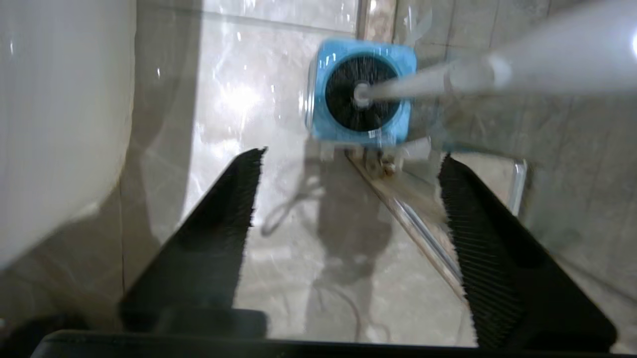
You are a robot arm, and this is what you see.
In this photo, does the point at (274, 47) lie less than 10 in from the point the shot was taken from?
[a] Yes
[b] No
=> [b]
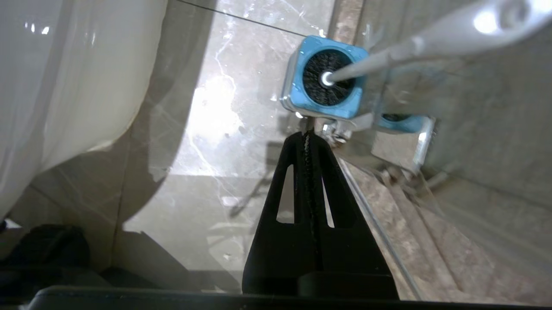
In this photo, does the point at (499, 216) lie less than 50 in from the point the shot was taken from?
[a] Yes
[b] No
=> [a]
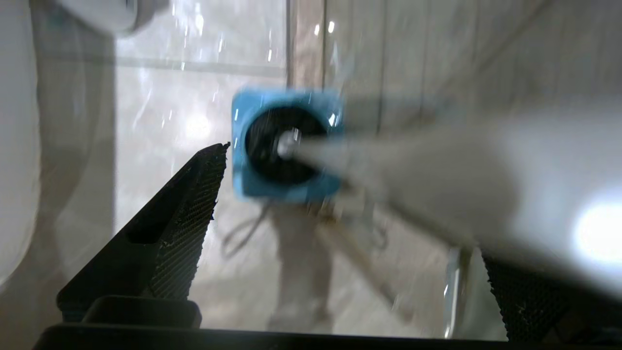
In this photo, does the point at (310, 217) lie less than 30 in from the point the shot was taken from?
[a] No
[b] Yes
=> [b]
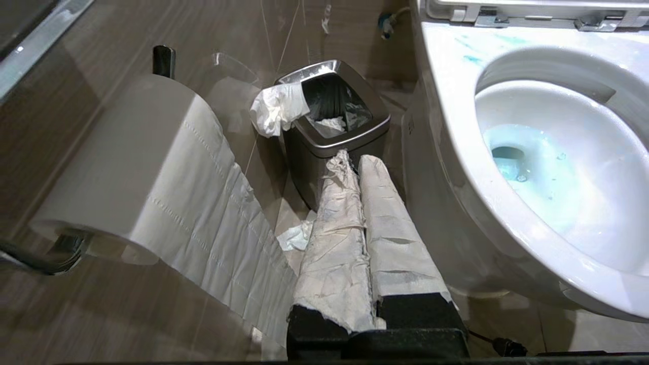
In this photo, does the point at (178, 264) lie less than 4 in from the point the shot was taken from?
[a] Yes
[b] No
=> [b]
